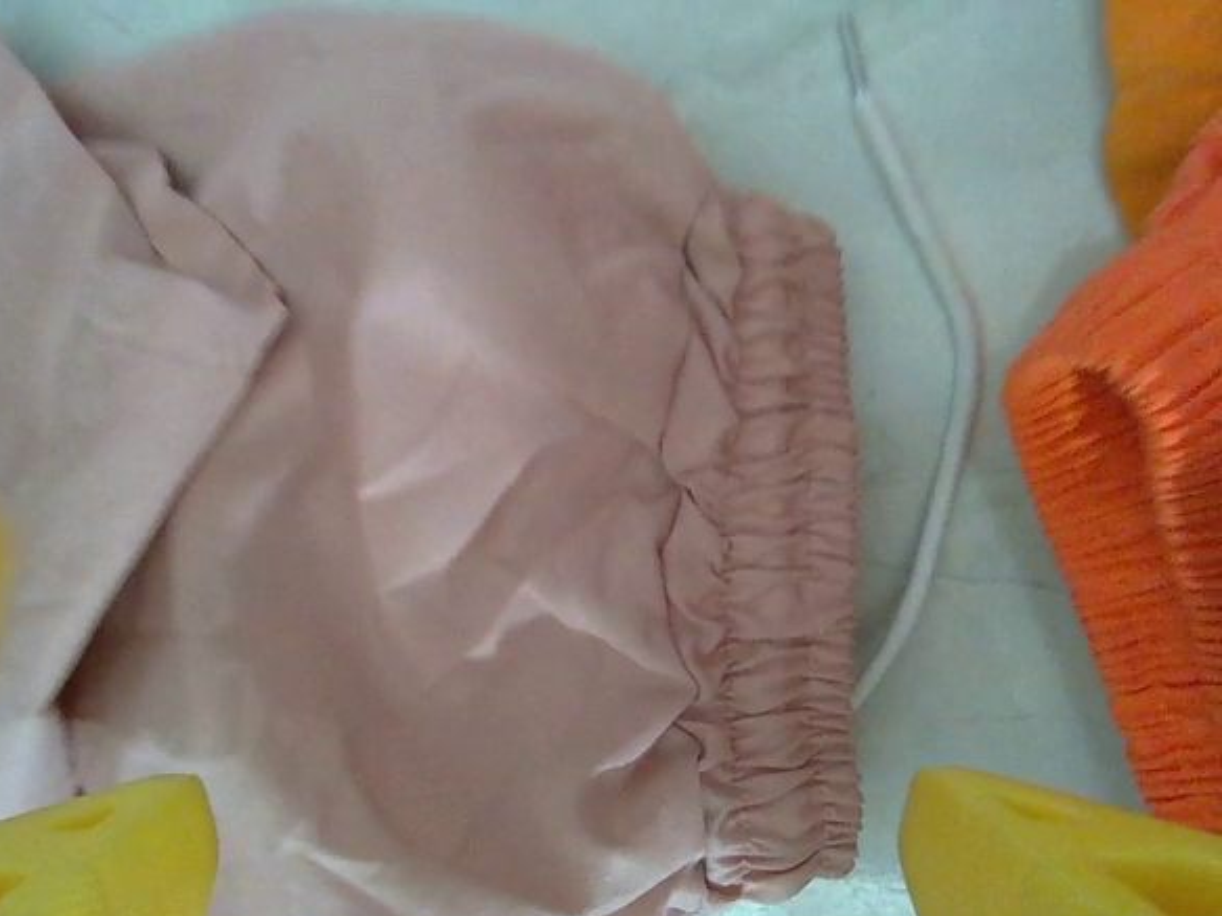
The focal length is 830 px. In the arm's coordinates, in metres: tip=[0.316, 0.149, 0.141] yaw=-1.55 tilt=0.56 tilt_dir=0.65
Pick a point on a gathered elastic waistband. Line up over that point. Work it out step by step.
Gathered elastic waistband: pixel (778, 546)
Going straight down, the gripper lands at: (688, 673)
Offset right in the image ≈ 0.017 m
Offset up in the image ≈ 0.026 m
Image right, in the arm's axes = (cos(yaw), sin(yaw)) = (cos(-1.55), sin(-1.55)) = (0.021, -1.000)
Image up, in the arm's axes = (-sin(yaw), cos(yaw)) = (1.000, 0.021)
Move = offset right × image right + offset up × image up = 0.017 × (0.021, -1.000) + 0.026 × (1.000, 0.021) = (0.026, -0.016) m
New position = tip + move = (0.316, 0.149) + (0.026, -0.016) = (0.342, 0.133) m
Distance to move = √(0.026² + (-0.016)²) = 0.031 m
Lined up before the move (within 0.02 m)? 0.031 ≥ 0.02, so no
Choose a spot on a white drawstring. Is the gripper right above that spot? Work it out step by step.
White drawstring: pixel (963, 390)
Going straight down, the gripper lands at: (688, 673)
Offset right in the image ≈ 0.055 m
Offset up in the image ≈ 0.060 m
Image right, in the arm's axes = (cos(yaw), sin(yaw)) = (cos(-1.55), sin(-1.55)) = (0.021, -1.000)
Image up, in the arm's axes = (-sin(yaw), cos(yaw)) = (1.000, 0.021)
Move = offset right × image right + offset up × image up = 0.055 × (0.021, -1.000) + 0.060 × (1.000, 0.021) = (0.061, -0.054) m
New position = tip + move = (0.316, 0.149) + (0.061, -0.054) = (0.377, 0.095) m
Distance to move = √(0.061² + (-0.054)²) = 0.081 m
Lined up (within 0.02 m)? 0.081 ≥ 0.02, so no
